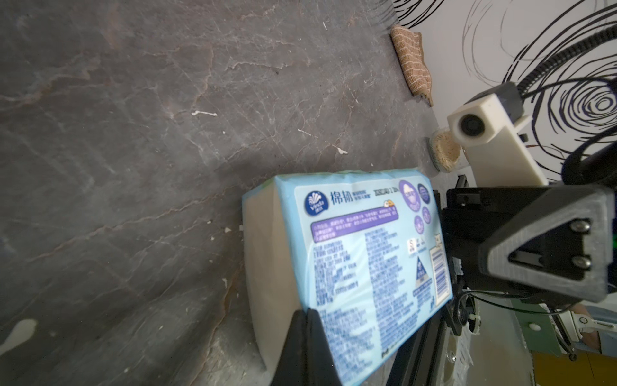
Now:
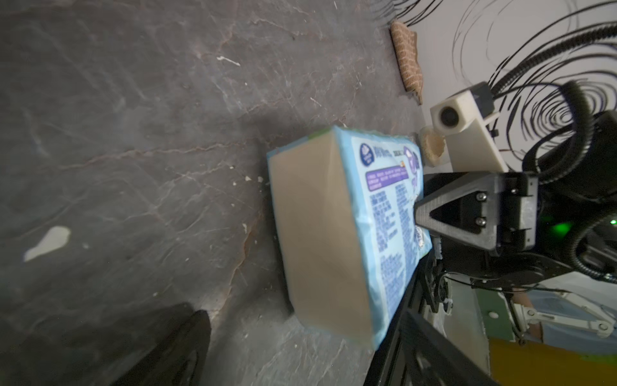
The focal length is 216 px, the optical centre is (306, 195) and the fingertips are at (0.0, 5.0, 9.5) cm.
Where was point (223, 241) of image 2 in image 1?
[201, 301]
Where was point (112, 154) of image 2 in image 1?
[81, 235]
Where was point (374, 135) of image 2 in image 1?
[347, 175]
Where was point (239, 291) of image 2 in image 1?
[220, 351]
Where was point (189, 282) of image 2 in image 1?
[163, 351]
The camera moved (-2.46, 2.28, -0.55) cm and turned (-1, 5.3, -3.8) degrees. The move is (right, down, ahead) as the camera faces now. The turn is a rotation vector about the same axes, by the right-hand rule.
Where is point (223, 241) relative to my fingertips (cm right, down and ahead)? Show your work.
In image 1: (201, 301)
Lens distortion: small
Without the rotation = (201, 301) rotated by (1, -5.3, 3.8) degrees = (169, 294)
Parallax in x = 169 - 223 = -54 px
Pixels from centre = 169 - 306 = -137 px
Depth = (focal length × move right - pixels from centre × move ahead) / parallax = (216 × (-2.46) - (-137) × (-0.55)) / (-54) = (-531.36 - 75.35) / (-54) = -606.71 / (-54) = 11.2 cm
Right of the camera ≈ -4.3 cm
Down from the camera ≈ 2.2 cm
From the fingertips = (right, down, depth) - fingertips = (-4.3, 2.2, 11.2) - (0.0, 5.0, 9.5) = (-4.3, -2.8, 1.7) cm
Between the fingers? no
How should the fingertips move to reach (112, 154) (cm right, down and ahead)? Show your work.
In image 1: (81, 235)
Lens distortion: small
Without the rotation = (81, 235) rotated by (1, -5.3, 3.8) degrees = (33, 218)
Parallax in x = 33 - 112 = -79 px
Pixels from centre = 33 - 306 = -273 px
Depth = (focal length × move right - pixels from centre × move ahead) / parallax = (216 × (-2.46) - (-273) × (-0.55)) / (-79) = (-531.36 - 150.15) / (-79) = -681.51 / (-79) = 8.6 cm
Right of the camera = (x - centre x) × depth / focal length = (112 - 306) × 8.6 / 216 = -7.7 cm
Down from the camera = (y - centre y) × depth / focal length = (154 - 195) × 8.6 / 216 = -1.6 cm
From the fingertips = (right, down, depth) - fingertips = (-7.7, -1.6, 8.6) - (0.0, 5.0, 9.5) = (-7.7, -6.6, -0.9) cm
Between the fingers? no
